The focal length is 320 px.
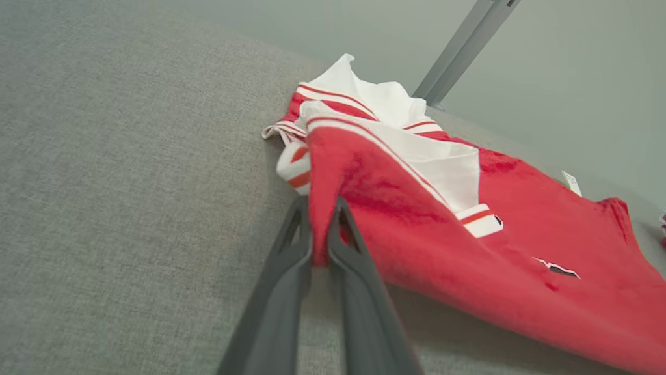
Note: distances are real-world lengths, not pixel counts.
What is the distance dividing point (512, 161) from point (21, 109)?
43.5 centimetres

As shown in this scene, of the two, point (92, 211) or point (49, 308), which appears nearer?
point (49, 308)

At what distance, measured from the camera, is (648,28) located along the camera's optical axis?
61.8cm

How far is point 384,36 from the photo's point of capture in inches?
24.92

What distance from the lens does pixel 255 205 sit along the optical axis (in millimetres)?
198

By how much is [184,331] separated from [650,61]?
37.25 inches

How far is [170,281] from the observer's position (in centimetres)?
15.1

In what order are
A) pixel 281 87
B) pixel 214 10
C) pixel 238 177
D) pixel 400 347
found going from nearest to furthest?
pixel 400 347
pixel 238 177
pixel 281 87
pixel 214 10

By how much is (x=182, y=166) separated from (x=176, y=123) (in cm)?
4.1

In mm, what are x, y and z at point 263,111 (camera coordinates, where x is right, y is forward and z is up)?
(-58, 261, 64)

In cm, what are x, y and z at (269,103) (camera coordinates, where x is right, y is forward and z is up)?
(-5.5, 27.1, 7.3)

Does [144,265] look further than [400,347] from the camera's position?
Yes

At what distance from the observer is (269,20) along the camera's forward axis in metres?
0.61

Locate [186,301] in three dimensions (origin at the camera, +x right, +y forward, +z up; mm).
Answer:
(-72, 149, -56)

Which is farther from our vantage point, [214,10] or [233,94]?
[214,10]

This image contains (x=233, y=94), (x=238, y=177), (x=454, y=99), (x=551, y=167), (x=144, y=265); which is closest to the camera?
(x=144, y=265)

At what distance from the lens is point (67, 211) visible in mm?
150

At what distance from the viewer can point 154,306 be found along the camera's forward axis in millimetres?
142

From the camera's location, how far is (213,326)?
14.7 cm

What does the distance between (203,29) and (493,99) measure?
0.65 m

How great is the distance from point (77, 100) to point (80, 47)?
69 mm

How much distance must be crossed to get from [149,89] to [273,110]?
0.10 m

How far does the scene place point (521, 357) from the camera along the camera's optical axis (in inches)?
8.29
